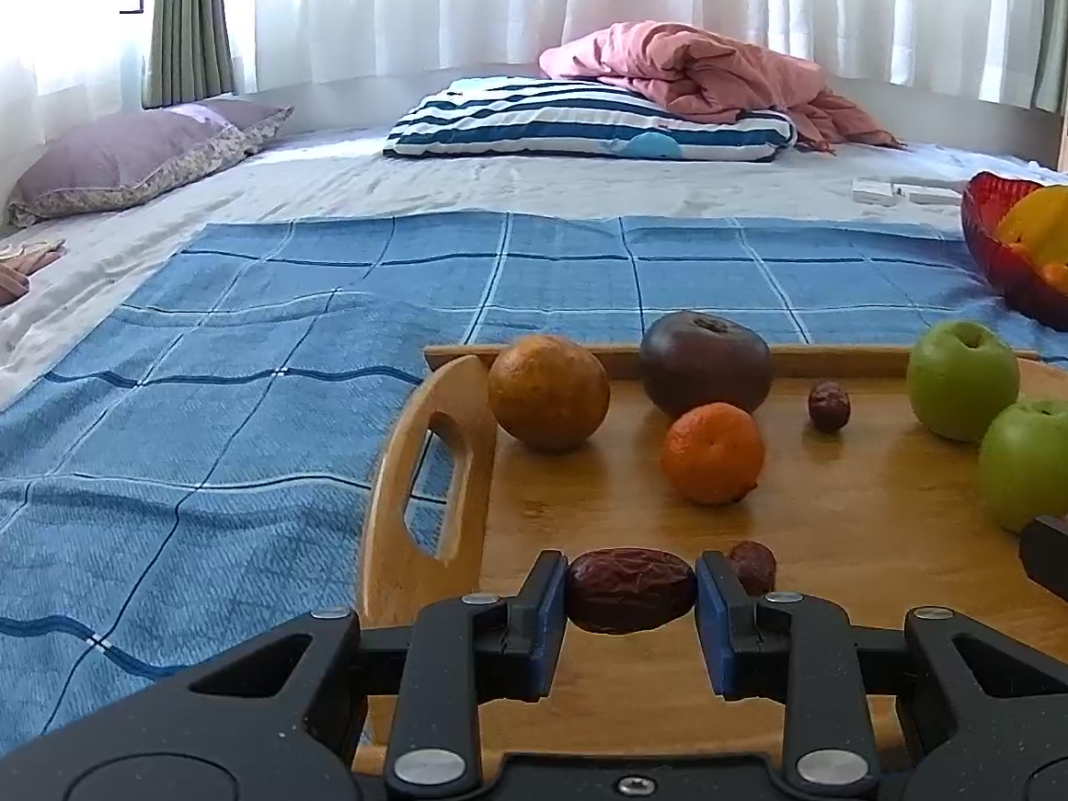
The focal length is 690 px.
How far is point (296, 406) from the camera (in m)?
0.337
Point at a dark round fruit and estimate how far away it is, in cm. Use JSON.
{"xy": [706, 363], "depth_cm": 31.0}
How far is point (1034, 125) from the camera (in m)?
1.636
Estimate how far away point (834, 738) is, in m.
0.065
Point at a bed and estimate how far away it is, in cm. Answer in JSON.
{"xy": [547, 191], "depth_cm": 85.0}
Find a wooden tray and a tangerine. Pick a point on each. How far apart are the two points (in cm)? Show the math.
Wooden tray: at (869, 504), depth ≈ 28.1 cm
Tangerine: at (713, 453), depth ≈ 26.3 cm
Difference in the image plane ≈ 7.4 cm
Depth difference = 28.1 - 26.3 = 1.8 cm
Straight-line distance = √(difference in the image plane² + depth difference²) = √(7.4² + 1.8²) = 7.6 cm
